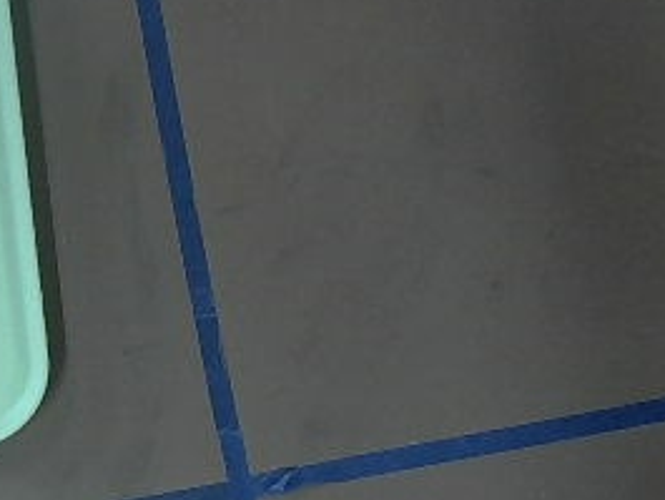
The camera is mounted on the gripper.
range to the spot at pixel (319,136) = 51 centimeters
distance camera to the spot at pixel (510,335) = 51 centimeters
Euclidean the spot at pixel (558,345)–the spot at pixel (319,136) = 14 centimeters
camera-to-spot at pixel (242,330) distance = 50 centimeters
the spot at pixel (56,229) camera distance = 49 centimeters
